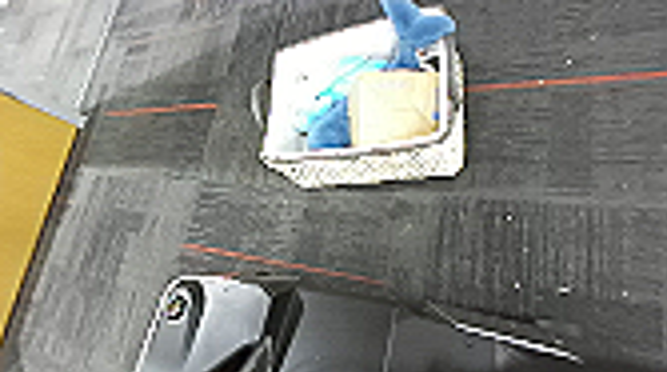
Q: How long would a straight line from the basket at [365, 106] to the spot at [557, 186] be? (in m)
A: 0.384 m
Q: How long would a straight line from the spot at [341, 26] to the spot at [161, 166] be? (in m)
A: 0.724 m
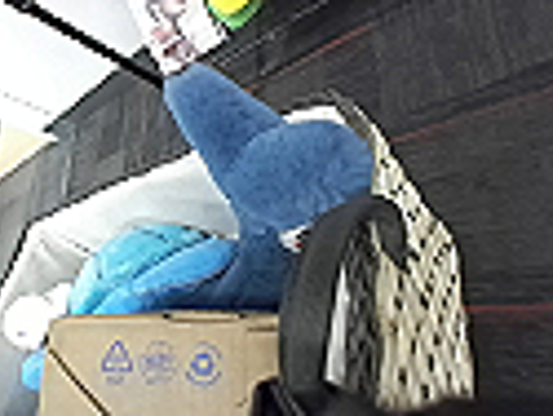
Q: How long would a straight line from the spot at [524, 316] to the spot at [453, 86] be? (in m)
A: 0.413 m
Q: How long would a straight line from the spot at [533, 342] to the spot at [395, 121] be? (in m)
A: 0.442 m
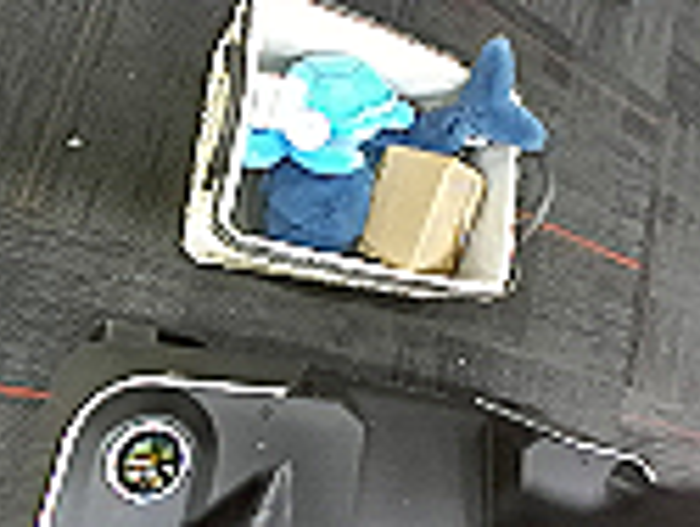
Q: How long would a straight line from the brown box at [417, 210] to the basket at [221, 182] be? (in m)
A: 0.220 m
Q: How long would a straight line from the spot at [92, 232] to the spot at [182, 103] be? (in m)
A: 0.200 m
